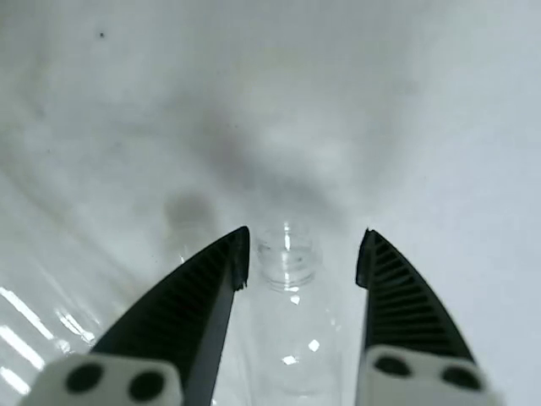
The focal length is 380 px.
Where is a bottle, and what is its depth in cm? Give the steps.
Position in the image: (292, 346)
Opposite edges: (249, 313), (332, 313)
Size in pixels = 332 - 249 = 83 px
True size ≈ 3.8 cm
Depth = focal length × true size / size in pixels = 380 × 3.8 / 83 = 17.4 cm
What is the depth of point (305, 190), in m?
0.149
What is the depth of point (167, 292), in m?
0.103
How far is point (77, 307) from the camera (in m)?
0.169
